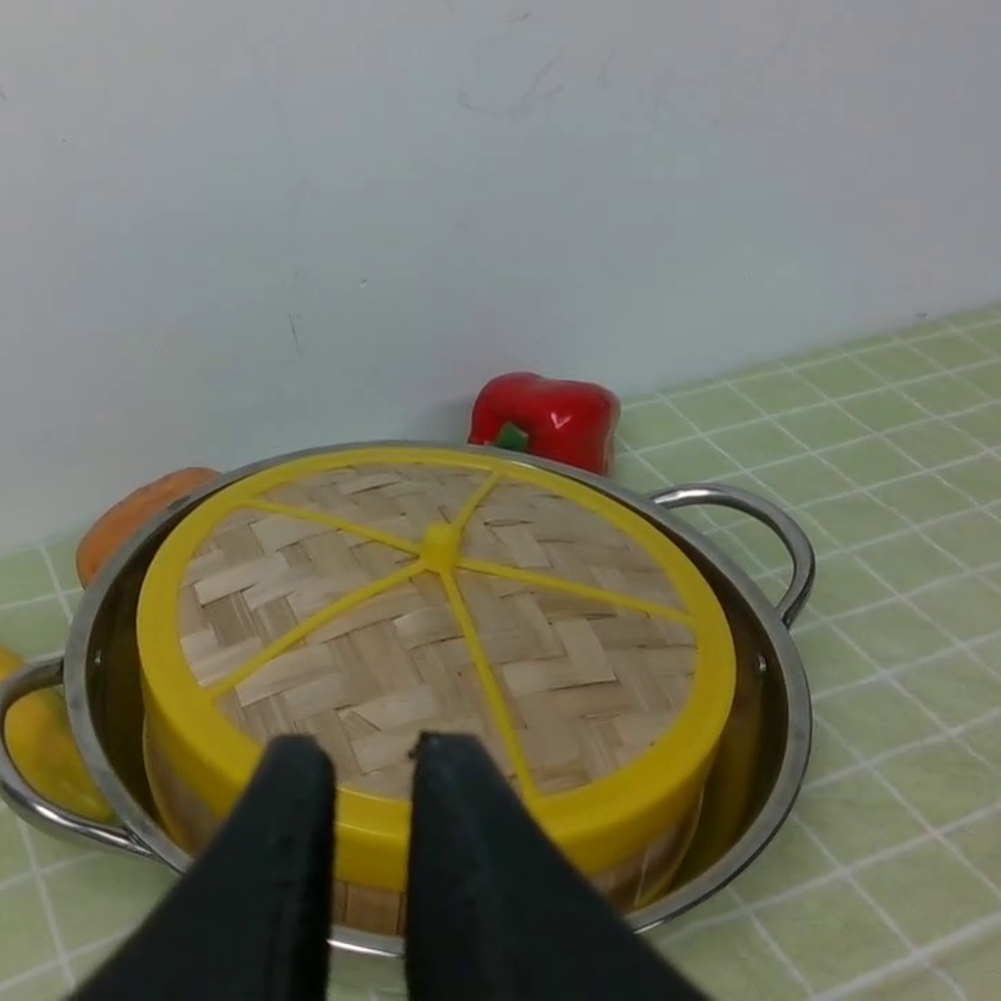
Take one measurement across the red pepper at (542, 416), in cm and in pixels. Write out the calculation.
Physical size ≈ 7.1 cm
Endpoints: (476, 400), (612, 433)
Size in pixels = √((612 - 476)² + (433 - 400)²) = 140 px
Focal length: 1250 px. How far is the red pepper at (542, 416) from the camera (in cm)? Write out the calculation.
Distance from the camera = focal length × physical size / size in pixels = 1250 × 7.1 / 140 = 63.4 cm
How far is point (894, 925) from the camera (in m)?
0.452
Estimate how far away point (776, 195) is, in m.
0.700
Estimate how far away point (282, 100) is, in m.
0.540
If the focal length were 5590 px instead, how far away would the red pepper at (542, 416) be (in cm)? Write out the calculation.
Distance from the camera = focal length × physical size / size in pixels = 5590 × 7.1 / 140 = 283.5 cm
